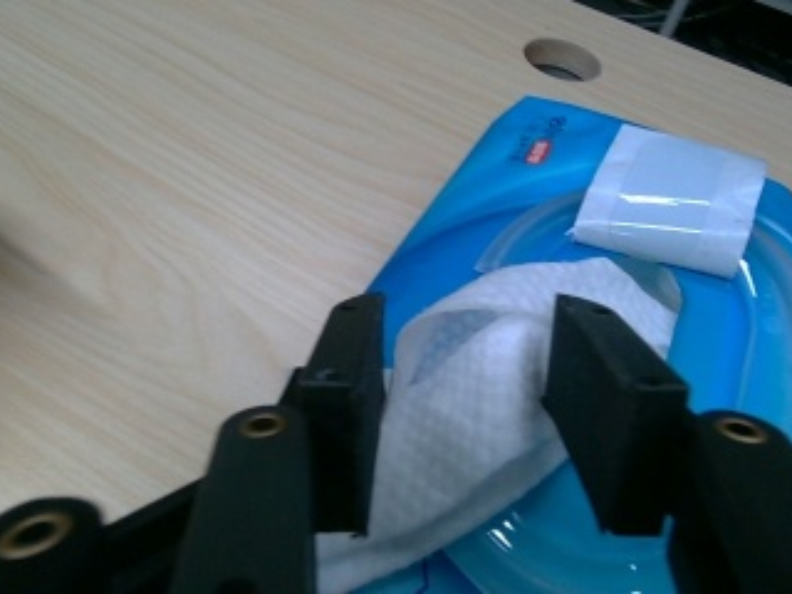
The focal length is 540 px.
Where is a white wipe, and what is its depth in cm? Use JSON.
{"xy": [473, 372], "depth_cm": 9.2}
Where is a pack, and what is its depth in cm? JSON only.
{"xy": [756, 308], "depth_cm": 11.8}
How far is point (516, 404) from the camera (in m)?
0.09
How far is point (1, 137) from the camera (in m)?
0.23
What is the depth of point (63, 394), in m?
0.17
